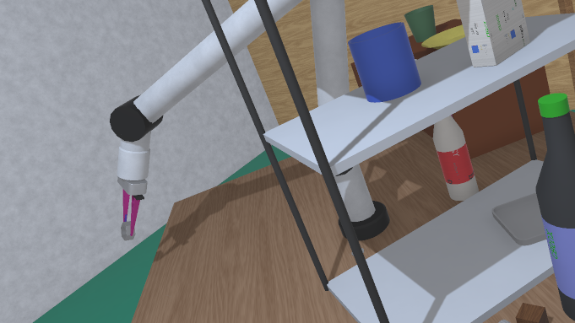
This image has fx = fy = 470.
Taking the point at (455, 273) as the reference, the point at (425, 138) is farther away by 557 millimeters.
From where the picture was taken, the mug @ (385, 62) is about 652 millimeters away.
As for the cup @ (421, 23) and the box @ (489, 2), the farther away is the cup.
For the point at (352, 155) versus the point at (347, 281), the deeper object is the point at (347, 281).
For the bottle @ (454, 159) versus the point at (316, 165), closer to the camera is the point at (316, 165).
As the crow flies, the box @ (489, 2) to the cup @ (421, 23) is 690 millimeters.
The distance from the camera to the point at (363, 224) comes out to 955 millimeters.
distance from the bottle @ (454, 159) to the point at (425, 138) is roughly 396 millimeters
